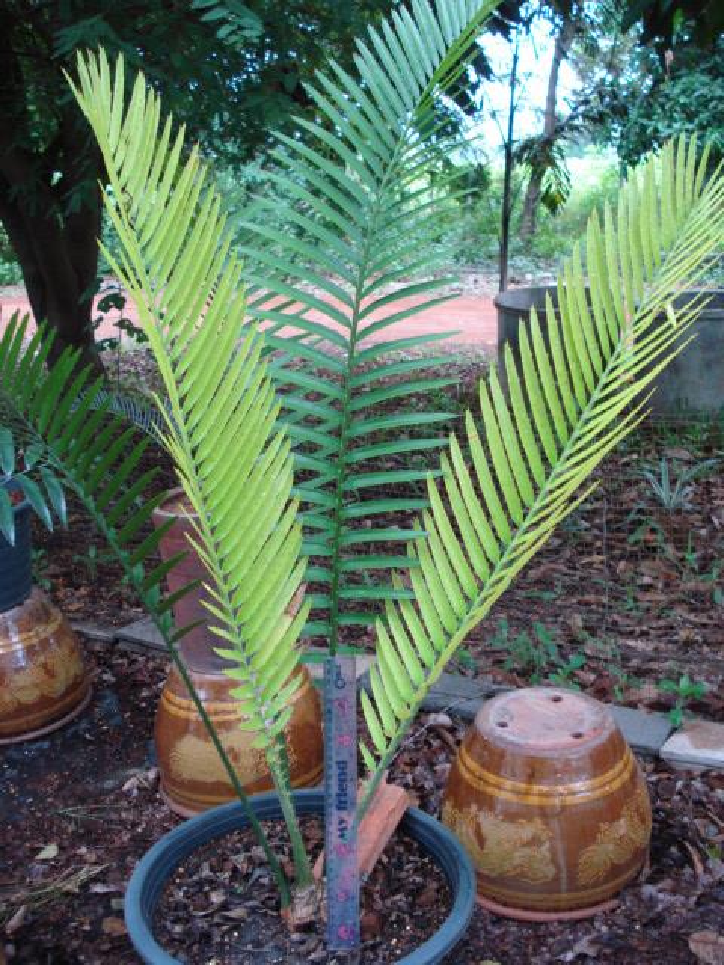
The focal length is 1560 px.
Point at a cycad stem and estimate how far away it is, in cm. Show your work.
Pixel: (290, 813)
Edges: (276, 738), (305, 887)
Size in pixels = √((305 − 276)² + (887 − 738)²) = 152 px
Real size ≈ 16.5 cm
Distance = focal length × real size ÷ size in pixels = 1560 × 16.5 ÷ 152 = 169.3 cm
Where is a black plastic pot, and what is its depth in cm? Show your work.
Pixel: (269, 808)
Edges: (136, 869), (474, 872)
Size in pixels = √((474 − 136)² + (872 − 869)²) = 338 px
Real size ≈ 37.7 cm
Distance = focal length × real size ÷ size in pixels = 1560 × 37.7 ÷ 338 = 174.0 cm
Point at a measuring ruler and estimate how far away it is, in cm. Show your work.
Pixel: (340, 804)
Edges: (340, 656), (343, 949)
Size in pixels = √((343 − 340)² + (949 − 656)²) = 293 px
Real size ≈ 30.8 cm
Distance = focal length × real size ÷ size in pixels = 1560 × 30.8 ÷ 293 = 164.0 cm
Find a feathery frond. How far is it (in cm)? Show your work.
Pixel: (207, 385)
Edges: (122, 65), (273, 753)
Size in pixels = √((273 − 122)² + (753 − 65)²) = 704 px
Real size ≈ 68.3 cm
Distance = focal length × real size ÷ size in pixels = 1560 × 68.3 ÷ 704 = 151.3 cm
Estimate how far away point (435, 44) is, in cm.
169.8
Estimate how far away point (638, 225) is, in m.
1.587
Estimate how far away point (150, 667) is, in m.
2.750
